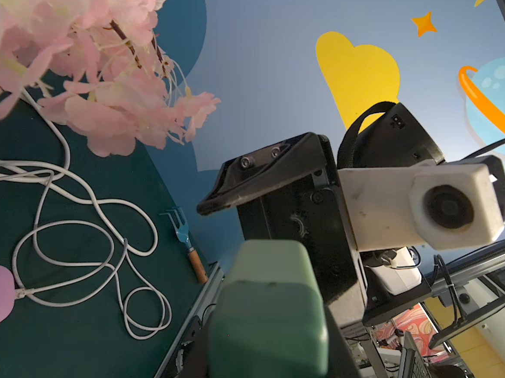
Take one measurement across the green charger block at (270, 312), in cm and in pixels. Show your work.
Real span ≈ 2.8 cm
Endpoints: (215, 312), (323, 312)
Span in the image = 323 - 215 = 108 px
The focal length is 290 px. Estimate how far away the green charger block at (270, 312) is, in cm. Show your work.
Distance from the camera = focal length · real span / span in the image = 290 · 2.8 / 108 = 7.5 cm
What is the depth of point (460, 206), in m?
0.139
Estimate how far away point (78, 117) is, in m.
0.156
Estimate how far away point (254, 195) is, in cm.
15.5
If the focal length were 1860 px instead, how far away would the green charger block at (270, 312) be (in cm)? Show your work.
Distance from the camera = focal length · real span / span in the image = 1860 · 2.8 / 108 = 48.2 cm
